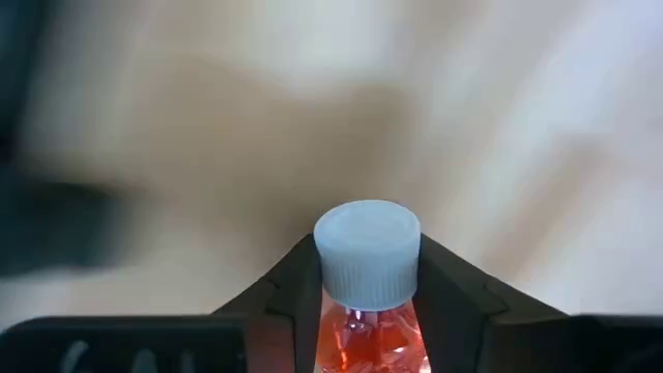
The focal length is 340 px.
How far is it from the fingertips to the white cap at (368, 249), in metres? Something like 0.025 m.
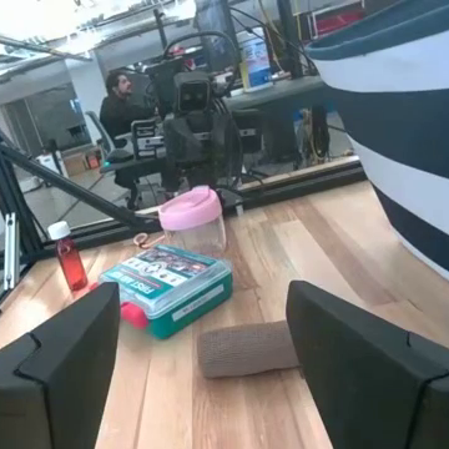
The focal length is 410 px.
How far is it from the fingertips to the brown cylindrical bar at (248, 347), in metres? Something like 0.257 m.
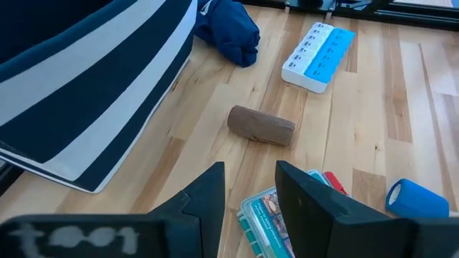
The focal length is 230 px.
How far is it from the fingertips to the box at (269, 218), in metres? Something like 0.183 m.
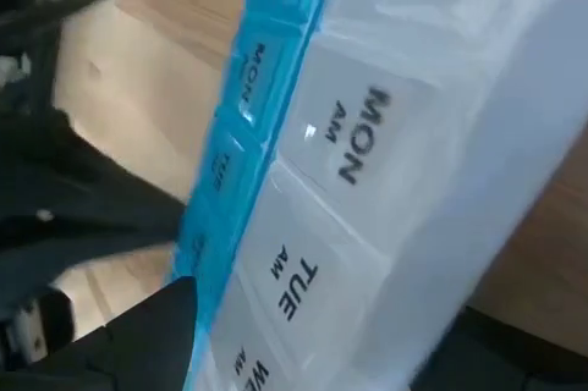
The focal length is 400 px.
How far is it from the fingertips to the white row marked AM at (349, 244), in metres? Something like 0.039 m.
